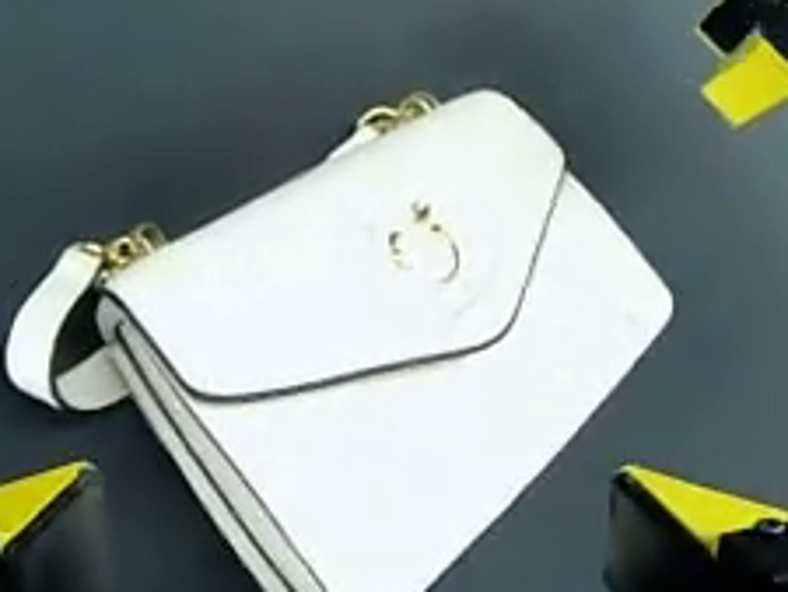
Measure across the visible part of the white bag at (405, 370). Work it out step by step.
Real size ≈ 13.9 cm
Edges: (232, 214), (528, 481)
Apparent size = √((528 - 232)² + (481 - 214)²) = 399 px
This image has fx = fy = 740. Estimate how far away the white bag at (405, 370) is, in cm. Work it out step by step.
Distance = focal length × real size / apparent size = 740 × 13.9 / 399 = 25.8 cm
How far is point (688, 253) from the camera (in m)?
0.41
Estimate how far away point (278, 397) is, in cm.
22.5
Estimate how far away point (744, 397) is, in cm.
37.8
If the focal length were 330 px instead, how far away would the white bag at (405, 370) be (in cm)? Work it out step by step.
Distance = focal length × real size / apparent size = 330 × 13.9 / 399 = 11.5 cm
